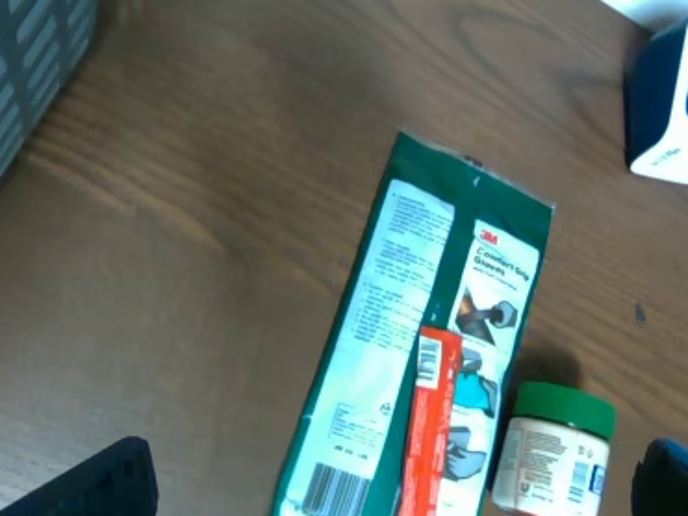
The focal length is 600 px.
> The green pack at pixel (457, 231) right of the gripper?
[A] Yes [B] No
[A]
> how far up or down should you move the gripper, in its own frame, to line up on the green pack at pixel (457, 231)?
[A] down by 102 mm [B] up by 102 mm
[A]
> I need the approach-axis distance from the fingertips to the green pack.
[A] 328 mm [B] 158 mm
[A]
